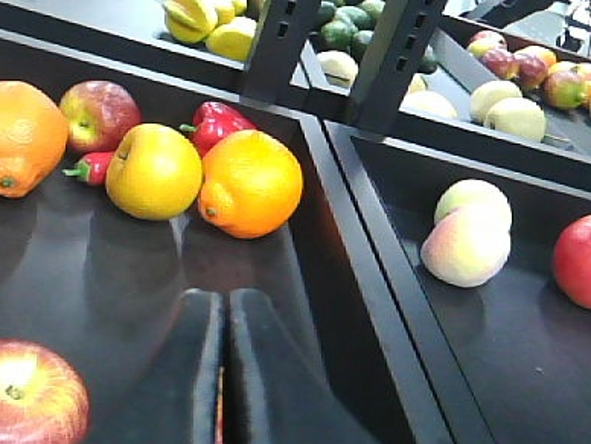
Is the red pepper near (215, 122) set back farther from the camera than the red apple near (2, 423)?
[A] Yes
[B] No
A
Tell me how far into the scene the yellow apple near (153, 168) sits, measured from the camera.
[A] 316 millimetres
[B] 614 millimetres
B
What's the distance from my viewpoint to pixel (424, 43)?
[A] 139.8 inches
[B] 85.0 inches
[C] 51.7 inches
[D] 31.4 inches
D
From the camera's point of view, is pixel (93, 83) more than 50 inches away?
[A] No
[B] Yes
A
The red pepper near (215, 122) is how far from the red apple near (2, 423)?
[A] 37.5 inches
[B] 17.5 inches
B
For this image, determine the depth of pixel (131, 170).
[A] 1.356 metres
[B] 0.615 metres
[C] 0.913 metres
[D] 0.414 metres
B
